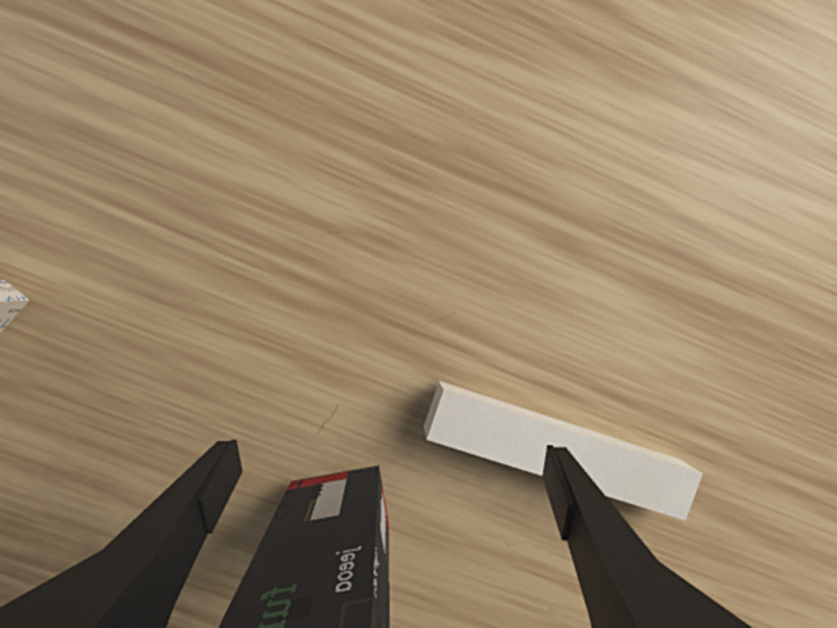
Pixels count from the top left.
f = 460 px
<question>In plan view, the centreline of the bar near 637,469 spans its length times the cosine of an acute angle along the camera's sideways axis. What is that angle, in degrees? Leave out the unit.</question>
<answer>19</answer>
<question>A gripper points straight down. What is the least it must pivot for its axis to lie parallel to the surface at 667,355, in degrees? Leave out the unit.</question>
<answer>90</answer>
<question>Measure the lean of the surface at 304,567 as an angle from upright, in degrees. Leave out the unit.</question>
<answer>0</answer>
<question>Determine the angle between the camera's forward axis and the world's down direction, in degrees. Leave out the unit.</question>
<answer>5</answer>
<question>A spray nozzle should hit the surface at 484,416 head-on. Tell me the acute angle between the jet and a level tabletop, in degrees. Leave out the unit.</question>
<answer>90</answer>
